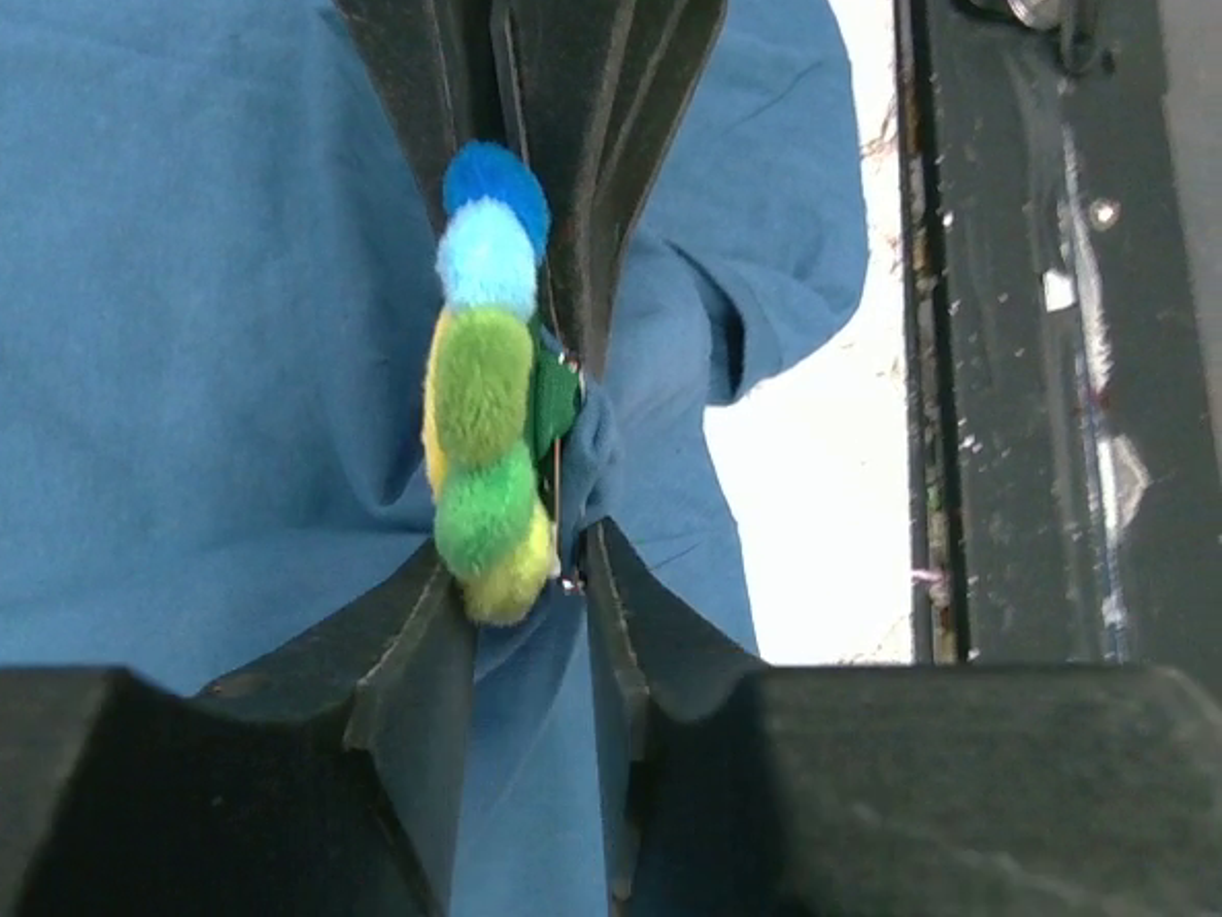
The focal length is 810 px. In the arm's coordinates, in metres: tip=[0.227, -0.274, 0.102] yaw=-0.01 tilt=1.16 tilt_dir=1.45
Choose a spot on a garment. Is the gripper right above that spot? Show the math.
Garment: at (172, 287)
Going straight down, the gripper lands at: (532, 534)
Gap right in the picture ≈ -0.087 m
Gap up in the picture ≈ 0.075 m
Picture right, in the arm's axes = (cos(yaw), sin(yaw)) = (cos(-0.01), sin(-0.01)) = (1.000, -0.010)
Picture up, in the arm's axes = (-sin(yaw), cos(yaw)) = (0.010, 1.000)
Move = gap right × picture right + gap up × picture up = -0.087 × (1.000, -0.010) + 0.075 × (0.010, 1.000) = (-0.086, 0.076) m
Target = tip + move = (0.227, -0.274) + (-0.086, 0.076) = (0.141, -0.198) m
Distance to move = √((-0.086)² + 0.076²) = 0.115 m
Lined up (within 0.02 m)? 0.115 ≥ 0.02, so no
